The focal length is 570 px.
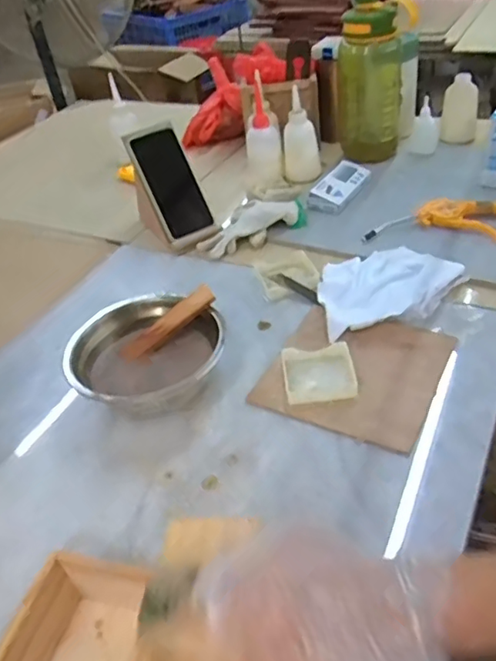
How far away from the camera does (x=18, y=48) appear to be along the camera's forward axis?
80.16 inches

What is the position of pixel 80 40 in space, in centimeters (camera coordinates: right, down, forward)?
(-49.6, -86.0, 169.9)

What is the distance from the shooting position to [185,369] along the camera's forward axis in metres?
0.648

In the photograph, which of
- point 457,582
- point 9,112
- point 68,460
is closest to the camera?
point 457,582

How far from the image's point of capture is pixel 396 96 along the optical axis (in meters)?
1.009

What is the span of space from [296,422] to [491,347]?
25.1 cm

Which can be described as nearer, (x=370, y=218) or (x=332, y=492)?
(x=332, y=492)

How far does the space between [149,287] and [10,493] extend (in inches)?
13.04

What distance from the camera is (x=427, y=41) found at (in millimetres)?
1783

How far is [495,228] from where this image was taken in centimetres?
79.5

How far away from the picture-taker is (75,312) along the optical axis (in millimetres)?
788

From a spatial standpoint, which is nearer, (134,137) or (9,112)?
(134,137)

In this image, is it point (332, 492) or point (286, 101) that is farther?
point (286, 101)

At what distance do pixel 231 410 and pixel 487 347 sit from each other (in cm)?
30.1

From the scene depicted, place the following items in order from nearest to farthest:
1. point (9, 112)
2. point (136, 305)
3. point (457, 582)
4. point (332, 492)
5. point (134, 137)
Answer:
point (457, 582) → point (332, 492) → point (136, 305) → point (134, 137) → point (9, 112)

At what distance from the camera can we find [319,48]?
1056mm

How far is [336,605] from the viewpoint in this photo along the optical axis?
266mm

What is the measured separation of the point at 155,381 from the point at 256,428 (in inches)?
5.23

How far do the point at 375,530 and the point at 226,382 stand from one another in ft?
0.794

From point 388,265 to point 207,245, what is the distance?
0.278 m

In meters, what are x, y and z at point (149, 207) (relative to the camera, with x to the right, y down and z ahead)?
(-0.156, -0.196, 0.906)

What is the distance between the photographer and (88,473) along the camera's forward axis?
56.8 cm

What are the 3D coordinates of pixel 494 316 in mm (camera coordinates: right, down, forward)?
(300, -17, 686)
